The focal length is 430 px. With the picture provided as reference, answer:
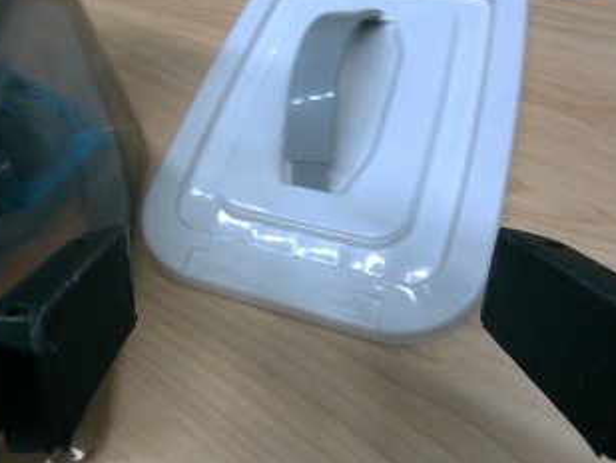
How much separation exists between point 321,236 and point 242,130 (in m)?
0.083

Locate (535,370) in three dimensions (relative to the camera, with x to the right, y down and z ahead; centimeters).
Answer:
(4.4, 2.7, 8.9)

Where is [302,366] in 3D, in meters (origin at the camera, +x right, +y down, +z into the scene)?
(-0.003, 0.058, 0.187)

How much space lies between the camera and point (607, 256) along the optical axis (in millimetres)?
197

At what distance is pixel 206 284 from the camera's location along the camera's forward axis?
20.3cm

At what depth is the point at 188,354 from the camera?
19.3cm

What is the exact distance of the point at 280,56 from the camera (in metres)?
0.270

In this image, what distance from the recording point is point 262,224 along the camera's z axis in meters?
0.213

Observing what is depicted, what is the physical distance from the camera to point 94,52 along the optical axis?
196mm

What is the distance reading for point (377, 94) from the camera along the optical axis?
0.239m

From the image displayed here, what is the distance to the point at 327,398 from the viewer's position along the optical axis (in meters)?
0.180

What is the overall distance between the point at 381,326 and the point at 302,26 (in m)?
0.198

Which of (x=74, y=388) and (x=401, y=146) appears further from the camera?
(x=401, y=146)

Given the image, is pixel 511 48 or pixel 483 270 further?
pixel 511 48

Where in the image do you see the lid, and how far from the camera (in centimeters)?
(341, 170), 21.9 centimeters

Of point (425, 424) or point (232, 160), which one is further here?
point (232, 160)

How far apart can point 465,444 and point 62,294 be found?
0.159m

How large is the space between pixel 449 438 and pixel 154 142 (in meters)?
0.212
